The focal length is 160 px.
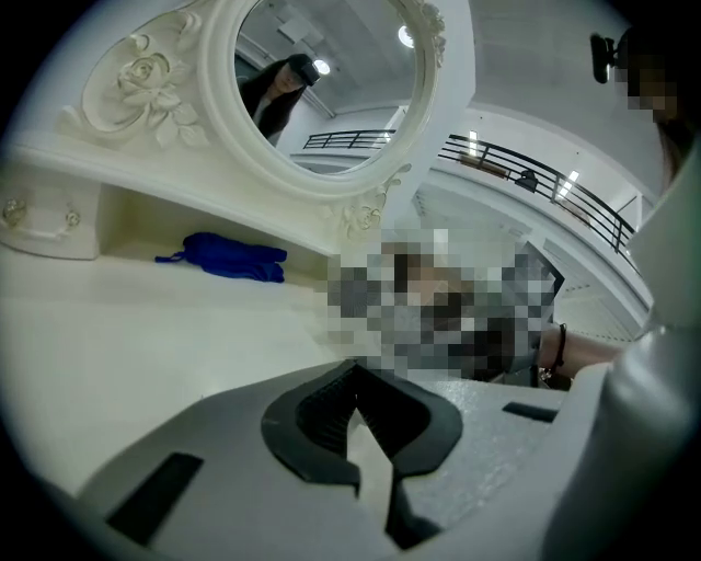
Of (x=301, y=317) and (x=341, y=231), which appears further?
(x=341, y=231)

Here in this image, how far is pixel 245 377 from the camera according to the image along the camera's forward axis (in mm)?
108

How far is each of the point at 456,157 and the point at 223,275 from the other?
364.7 cm

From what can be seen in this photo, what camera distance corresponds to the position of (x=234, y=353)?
11.8cm

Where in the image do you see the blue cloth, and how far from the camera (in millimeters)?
(226,259), 193 millimeters

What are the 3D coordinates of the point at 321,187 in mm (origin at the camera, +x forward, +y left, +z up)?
(296, 60, 177)

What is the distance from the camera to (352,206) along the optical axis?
389mm

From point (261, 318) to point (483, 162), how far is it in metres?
3.560

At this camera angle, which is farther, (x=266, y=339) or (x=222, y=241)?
(x=222, y=241)

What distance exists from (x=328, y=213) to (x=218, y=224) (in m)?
0.222

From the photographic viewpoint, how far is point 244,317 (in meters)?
0.159

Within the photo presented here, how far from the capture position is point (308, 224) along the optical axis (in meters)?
0.336

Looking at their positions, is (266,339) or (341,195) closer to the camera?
(266,339)

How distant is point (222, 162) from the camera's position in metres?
0.169

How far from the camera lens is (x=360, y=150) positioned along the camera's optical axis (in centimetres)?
318.2

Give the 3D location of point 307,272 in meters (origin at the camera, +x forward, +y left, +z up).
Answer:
(0.374, 0.104, 0.016)

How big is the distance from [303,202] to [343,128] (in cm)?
536.2

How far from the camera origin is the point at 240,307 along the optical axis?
166 mm
